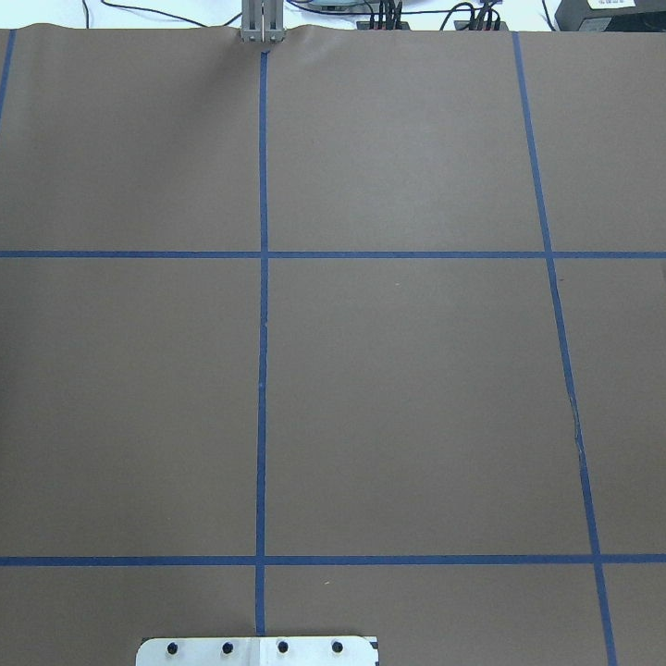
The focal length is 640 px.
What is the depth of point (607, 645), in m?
0.732
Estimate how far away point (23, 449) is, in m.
0.798
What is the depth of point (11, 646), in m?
0.722
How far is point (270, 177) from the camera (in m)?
0.944
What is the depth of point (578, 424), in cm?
81.9
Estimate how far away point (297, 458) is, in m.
0.799
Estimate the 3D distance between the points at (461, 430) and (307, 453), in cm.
19.9
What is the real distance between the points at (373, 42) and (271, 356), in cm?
56.1
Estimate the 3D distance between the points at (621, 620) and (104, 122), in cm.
95.9
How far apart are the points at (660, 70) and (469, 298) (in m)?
0.527
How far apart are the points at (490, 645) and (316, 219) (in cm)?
58.5
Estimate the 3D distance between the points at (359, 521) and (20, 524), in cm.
40.6
